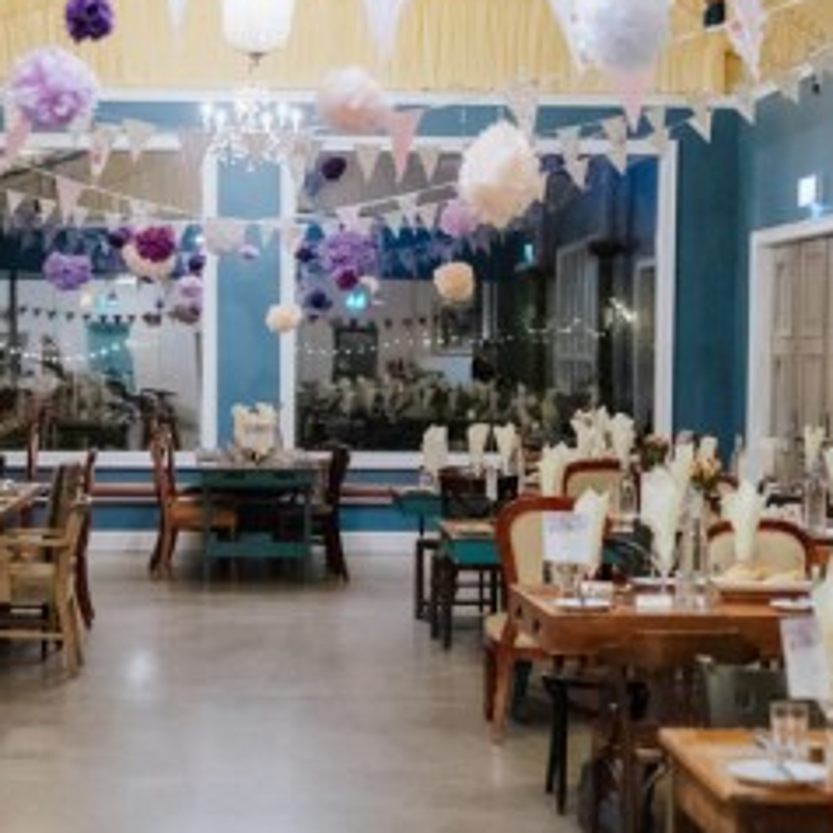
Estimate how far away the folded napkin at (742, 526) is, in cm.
732.0
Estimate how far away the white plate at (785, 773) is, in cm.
366.2
